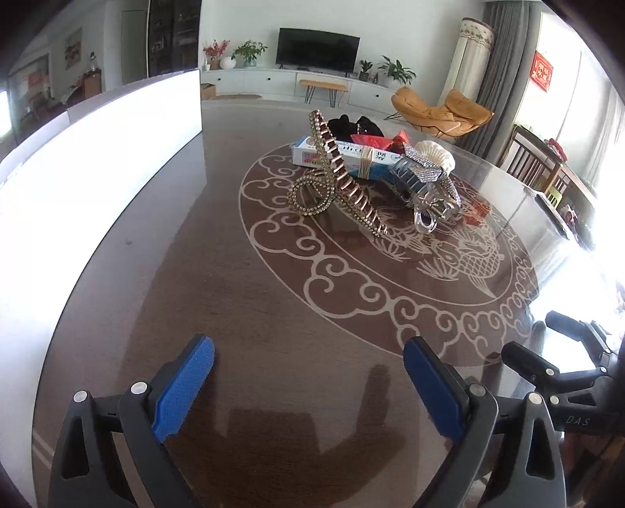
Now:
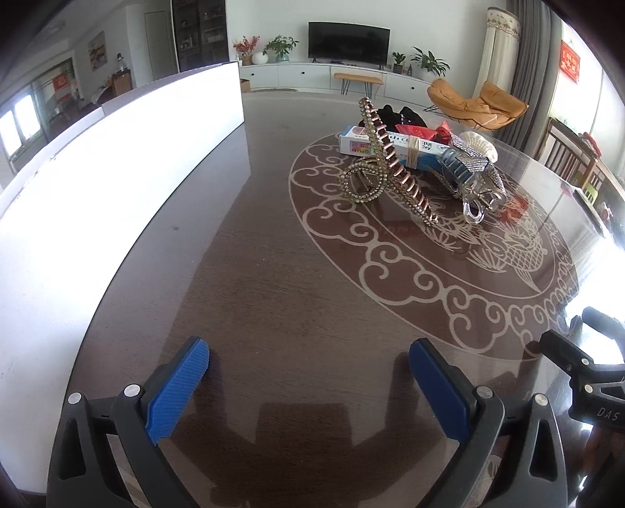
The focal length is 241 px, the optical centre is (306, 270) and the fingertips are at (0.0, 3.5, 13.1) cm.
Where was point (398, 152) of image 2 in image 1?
[349, 163]
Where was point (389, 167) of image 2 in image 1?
[337, 179]
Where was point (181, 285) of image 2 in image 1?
[134, 301]
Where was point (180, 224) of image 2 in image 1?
[133, 238]
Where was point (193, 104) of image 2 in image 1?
[152, 114]
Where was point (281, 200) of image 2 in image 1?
[231, 214]
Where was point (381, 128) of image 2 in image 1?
[331, 140]
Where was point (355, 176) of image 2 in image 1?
[304, 188]
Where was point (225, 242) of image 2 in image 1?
[175, 257]
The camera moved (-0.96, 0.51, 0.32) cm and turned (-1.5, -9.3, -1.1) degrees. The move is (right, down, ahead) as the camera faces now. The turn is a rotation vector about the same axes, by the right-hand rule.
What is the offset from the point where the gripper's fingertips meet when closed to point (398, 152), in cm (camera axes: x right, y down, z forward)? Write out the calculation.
In image 1: (349, 163)
Lens distortion: too large to triangulate
Estimated depth ≈ 21.0 cm
Right of the camera ≈ 9.3 cm
Down from the camera ≈ -12.0 cm
Offset = (right, down, depth) − fingertips = (9.3, -12.0, 21.0) − (0.0, 3.5, 13.1) = (9.3, -15.5, 7.9) cm
Would the fingertips close on that exact spot? no
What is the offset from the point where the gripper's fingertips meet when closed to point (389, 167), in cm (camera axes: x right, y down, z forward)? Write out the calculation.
In image 1: (337, 179)
Lens distortion: too large to triangulate
Estimated depth ≈ 14.8 cm
Right of the camera ≈ 5.7 cm
Down from the camera ≈ -7.2 cm
Offset = (right, down, depth) − fingertips = (5.7, -7.2, 14.8) − (0.0, 3.5, 13.1) = (5.7, -10.7, 1.7) cm
Would the fingertips close on that exact spot? no
